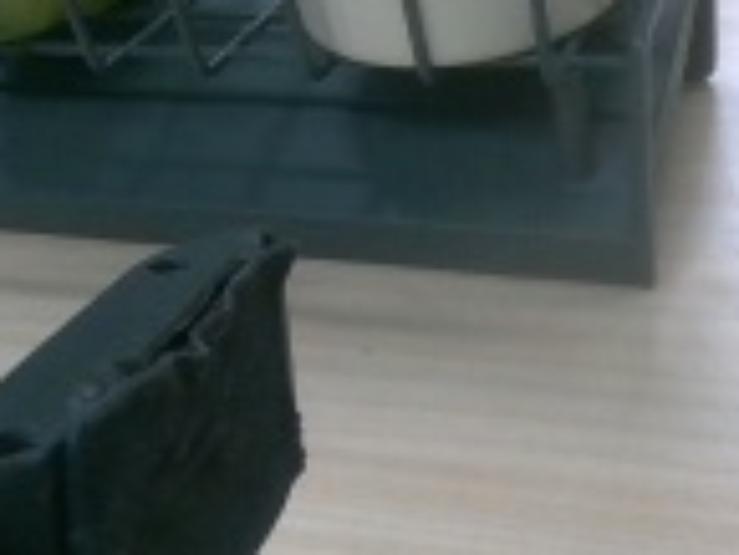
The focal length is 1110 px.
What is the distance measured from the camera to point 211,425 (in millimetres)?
87

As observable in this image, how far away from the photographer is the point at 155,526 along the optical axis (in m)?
0.08

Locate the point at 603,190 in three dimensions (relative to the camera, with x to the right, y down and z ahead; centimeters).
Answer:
(5.3, -1.9, 24.4)

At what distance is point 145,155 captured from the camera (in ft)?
0.96

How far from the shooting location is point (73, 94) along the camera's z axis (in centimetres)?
31.3

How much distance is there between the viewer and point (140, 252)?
293 mm

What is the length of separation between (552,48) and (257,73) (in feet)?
0.32

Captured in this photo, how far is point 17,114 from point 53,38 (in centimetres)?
2.8

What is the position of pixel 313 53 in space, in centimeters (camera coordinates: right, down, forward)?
(-1.2, -5.1, 25.9)

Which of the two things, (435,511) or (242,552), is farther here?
(435,511)

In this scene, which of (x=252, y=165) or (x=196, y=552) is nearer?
(x=196, y=552)

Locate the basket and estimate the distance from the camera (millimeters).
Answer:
(303,175), 275 millimeters

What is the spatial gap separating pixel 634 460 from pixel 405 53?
0.10 m

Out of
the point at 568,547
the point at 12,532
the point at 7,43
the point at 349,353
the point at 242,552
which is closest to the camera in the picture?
the point at 12,532

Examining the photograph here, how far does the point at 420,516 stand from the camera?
208mm

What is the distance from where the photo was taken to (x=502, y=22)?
0.747 feet

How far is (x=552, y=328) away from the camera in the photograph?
240 millimetres

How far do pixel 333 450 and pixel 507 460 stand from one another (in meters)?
0.04
